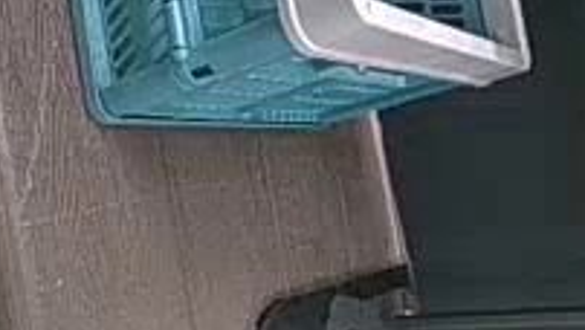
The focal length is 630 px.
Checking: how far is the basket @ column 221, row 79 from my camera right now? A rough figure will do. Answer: About 25 cm from the camera.
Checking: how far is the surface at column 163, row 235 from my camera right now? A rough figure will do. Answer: About 30 cm from the camera.
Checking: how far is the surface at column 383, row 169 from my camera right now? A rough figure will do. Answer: About 50 cm from the camera.
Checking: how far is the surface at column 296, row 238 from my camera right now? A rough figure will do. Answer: About 39 cm from the camera.
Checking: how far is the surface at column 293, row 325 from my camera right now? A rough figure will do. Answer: About 36 cm from the camera.
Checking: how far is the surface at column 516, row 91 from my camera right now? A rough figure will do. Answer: About 45 cm from the camera.
